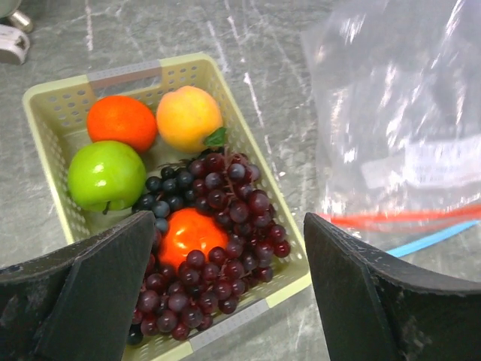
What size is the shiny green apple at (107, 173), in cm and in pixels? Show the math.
True size ≈ 7.1 cm
Endpoints: (107, 141), (107, 209)
Apparent size = 209 − 141 = 68 px
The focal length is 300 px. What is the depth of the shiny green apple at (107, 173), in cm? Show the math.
Depth = focal length × true size ÷ apparent size = 300 × 7.1 ÷ 68 = 31.3 cm
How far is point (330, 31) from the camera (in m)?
0.53
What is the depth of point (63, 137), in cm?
35.8
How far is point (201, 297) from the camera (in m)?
0.27
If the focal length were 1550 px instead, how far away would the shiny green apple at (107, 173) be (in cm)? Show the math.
Depth = focal length × true size ÷ apparent size = 1550 × 7.1 ÷ 68 = 161.8 cm
